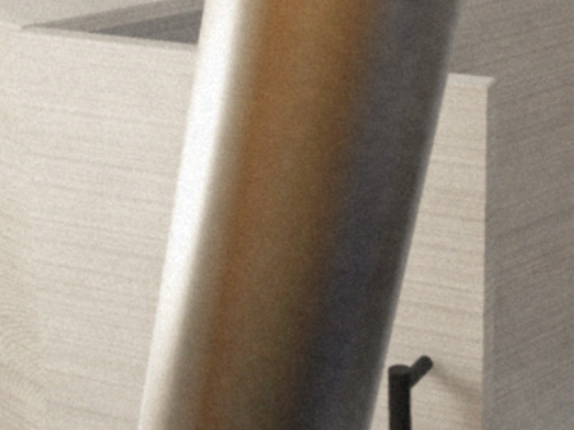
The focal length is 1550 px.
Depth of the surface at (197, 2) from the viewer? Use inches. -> roughly 34.2 inches
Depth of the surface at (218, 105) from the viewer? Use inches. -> roughly 13.8 inches
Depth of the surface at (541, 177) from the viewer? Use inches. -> roughly 42.8 inches
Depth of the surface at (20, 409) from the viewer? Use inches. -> roughly 35.5 inches
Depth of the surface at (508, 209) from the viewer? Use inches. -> roughly 42.2 inches
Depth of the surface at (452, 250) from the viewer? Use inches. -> roughly 27.9 inches
